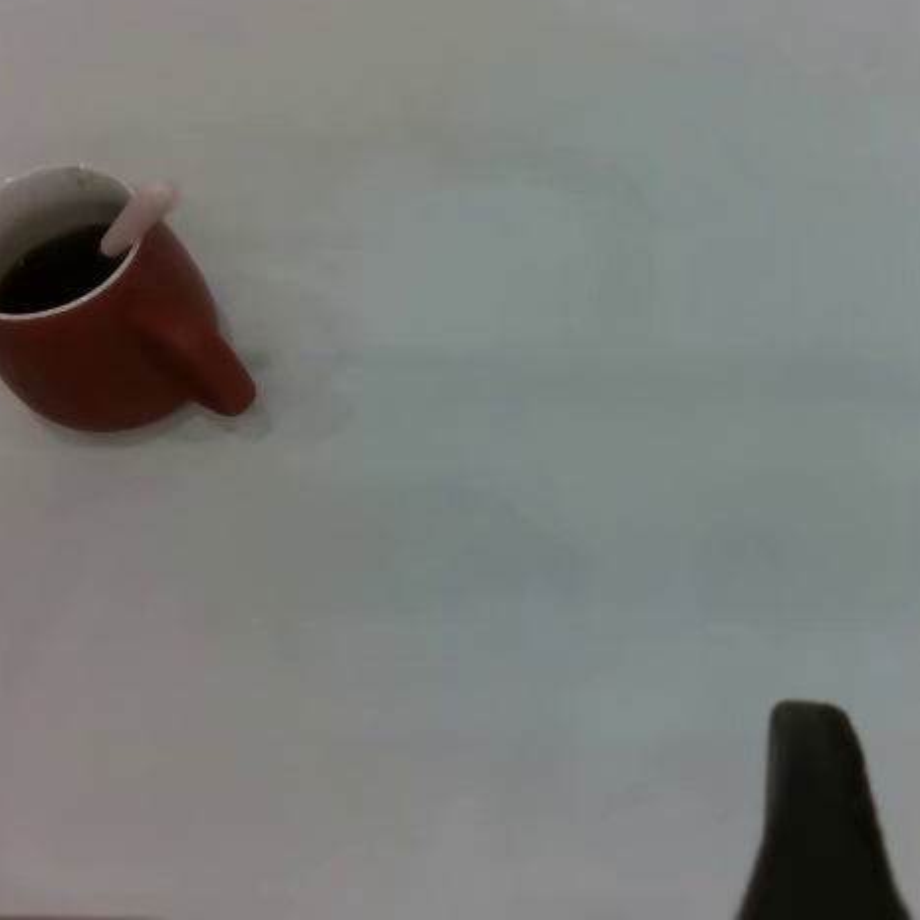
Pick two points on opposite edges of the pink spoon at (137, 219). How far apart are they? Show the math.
Actual size ≈ 4.3 cm
Edge pixels: (108, 254), (168, 182)
Size in the image = √((168 - 108)² + (254 - 182)²) = 94 px
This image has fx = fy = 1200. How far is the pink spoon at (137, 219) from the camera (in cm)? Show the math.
Distance from the camera = focal length × actual size / size in the image = 1200 × 4.3 / 94 = 54.9 cm
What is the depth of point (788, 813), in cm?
10.4
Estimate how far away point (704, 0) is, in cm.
70.2
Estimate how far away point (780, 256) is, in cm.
60.8
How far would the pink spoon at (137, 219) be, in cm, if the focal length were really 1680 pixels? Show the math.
Distance from the camera = focal length × actual size / size in the image = 1680 × 4.3 / 94 = 76.9 cm
